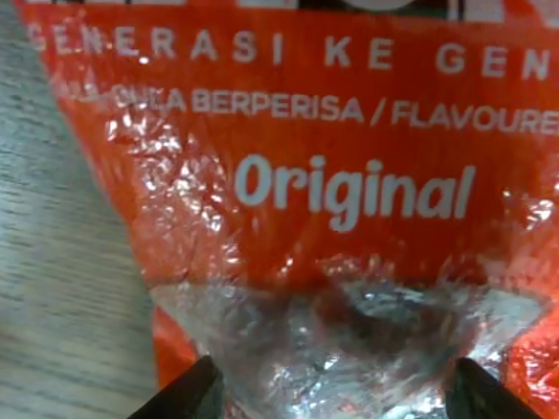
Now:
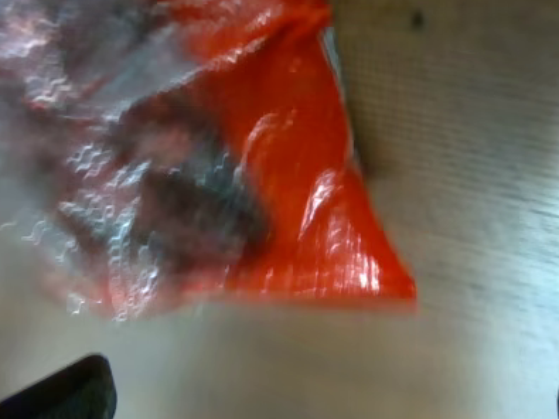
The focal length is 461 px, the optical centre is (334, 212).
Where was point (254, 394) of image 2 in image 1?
out of view
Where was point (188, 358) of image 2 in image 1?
out of view
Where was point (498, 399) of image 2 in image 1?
out of view
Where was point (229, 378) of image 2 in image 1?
out of view
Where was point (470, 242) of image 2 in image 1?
out of view
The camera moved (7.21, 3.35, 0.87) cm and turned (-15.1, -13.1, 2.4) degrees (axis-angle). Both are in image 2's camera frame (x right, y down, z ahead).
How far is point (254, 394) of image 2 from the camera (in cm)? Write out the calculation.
Same point in image 1: out of view, so can't triangulate
Depth by eye ≈ 22.7 cm
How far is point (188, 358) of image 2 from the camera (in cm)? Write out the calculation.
Same point in image 1: out of view, so can't triangulate
Depth by eye ≈ 21.8 cm
